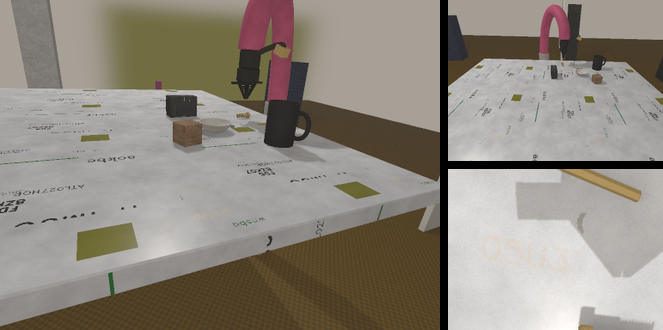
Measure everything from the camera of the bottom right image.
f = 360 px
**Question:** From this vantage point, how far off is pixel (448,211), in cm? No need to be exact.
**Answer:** About 19cm.

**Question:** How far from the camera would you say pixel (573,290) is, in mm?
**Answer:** About 200mm.

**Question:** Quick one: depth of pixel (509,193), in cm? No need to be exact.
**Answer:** About 19cm.

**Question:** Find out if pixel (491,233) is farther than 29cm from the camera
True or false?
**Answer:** False.

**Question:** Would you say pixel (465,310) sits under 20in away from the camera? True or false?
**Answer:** True.

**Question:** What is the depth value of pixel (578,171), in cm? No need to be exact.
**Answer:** About 18cm.

